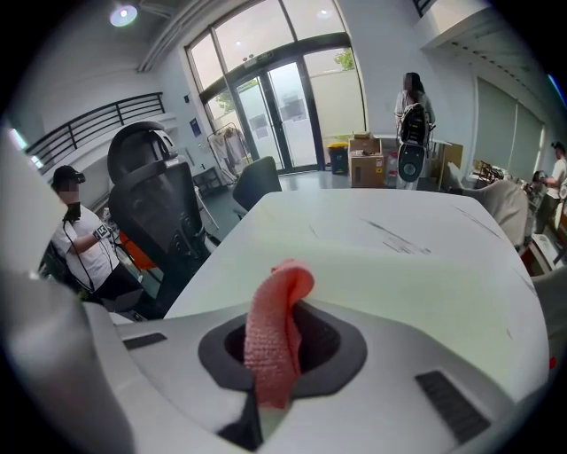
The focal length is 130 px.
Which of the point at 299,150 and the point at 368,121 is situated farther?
the point at 299,150

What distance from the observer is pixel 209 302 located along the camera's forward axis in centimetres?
18.9

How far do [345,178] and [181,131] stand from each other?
14.904 ft

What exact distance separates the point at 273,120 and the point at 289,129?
0.400m

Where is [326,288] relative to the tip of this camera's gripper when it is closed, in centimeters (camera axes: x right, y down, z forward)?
(6.1, 2.4, 6.3)

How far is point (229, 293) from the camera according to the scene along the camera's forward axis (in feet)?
0.641

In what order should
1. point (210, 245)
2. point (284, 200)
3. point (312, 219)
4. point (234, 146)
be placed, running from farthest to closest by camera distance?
point (234, 146), point (210, 245), point (284, 200), point (312, 219)

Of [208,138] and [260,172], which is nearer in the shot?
[260,172]

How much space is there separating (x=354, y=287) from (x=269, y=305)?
0.128 meters

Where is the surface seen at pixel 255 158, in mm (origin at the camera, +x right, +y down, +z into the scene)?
(-768, -1819, 3045)

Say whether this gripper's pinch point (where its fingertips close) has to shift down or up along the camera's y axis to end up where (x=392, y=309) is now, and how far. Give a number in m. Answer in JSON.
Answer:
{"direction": "down", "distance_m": 0.040}

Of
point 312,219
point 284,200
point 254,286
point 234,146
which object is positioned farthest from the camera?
point 234,146

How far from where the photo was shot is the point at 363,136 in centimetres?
169.8

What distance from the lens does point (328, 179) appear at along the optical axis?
94.38 inches

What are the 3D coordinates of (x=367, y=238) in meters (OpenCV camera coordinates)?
(0.143, 0.012, 0.216)

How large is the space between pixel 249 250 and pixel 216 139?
3552mm

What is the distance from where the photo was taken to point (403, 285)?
0.449 ft

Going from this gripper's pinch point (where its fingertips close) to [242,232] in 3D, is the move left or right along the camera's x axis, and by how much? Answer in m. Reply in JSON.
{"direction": "left", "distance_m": 0.101}

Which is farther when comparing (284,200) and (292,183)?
(292,183)

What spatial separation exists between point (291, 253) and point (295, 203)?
0.177m

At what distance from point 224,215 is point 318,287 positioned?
237.8cm

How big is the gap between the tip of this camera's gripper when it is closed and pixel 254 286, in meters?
0.106

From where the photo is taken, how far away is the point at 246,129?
2595 millimetres

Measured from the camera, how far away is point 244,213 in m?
1.136

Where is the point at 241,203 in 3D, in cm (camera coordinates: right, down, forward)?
(-32.9, -20.4, 94.1)

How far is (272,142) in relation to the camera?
269.6cm

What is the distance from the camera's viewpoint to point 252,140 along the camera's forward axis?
9.068 feet
